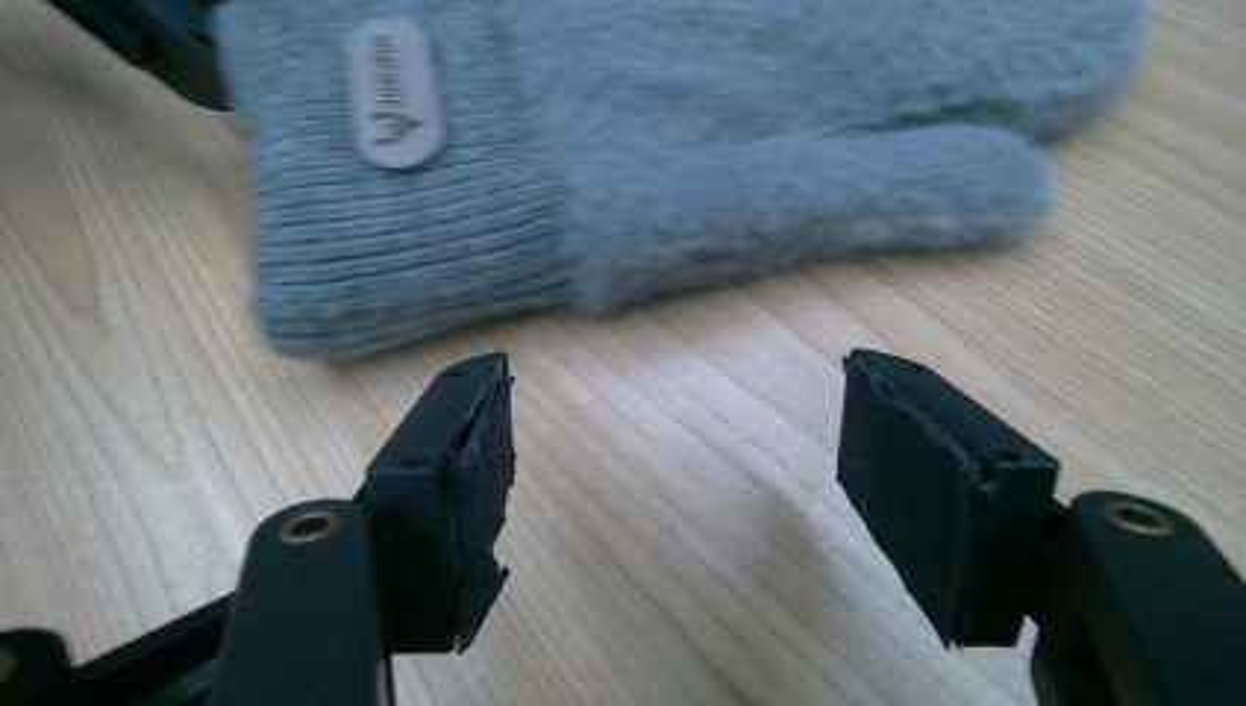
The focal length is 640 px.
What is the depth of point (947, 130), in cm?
14.7
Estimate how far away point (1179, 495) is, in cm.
11.9
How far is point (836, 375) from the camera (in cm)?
13.4
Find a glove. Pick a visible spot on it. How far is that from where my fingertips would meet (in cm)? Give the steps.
Where the fingertips would meet: at (672, 390), depth ≈ 11.2 cm
Glove: at (595, 154), depth ≈ 12.9 cm
Ahead = object depth − fingertip depth = 12.9 − 11.2 = 1.7 cm
Right of the fingertips ≈ -1.4 cm
Down from the fingertips ≈ -4.7 cm
Total distance = √(ahead² + right² + down²) = √(1.7² + (-1.4)² + (-4.7)²) = 5.2 cm
